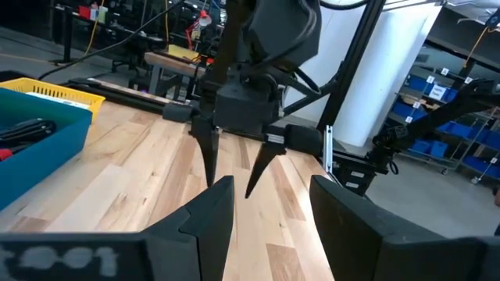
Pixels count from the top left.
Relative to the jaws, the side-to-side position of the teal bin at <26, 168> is 10.8in to the left.
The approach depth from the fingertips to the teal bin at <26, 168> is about 6.6in.
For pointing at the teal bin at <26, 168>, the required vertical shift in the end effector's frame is down.
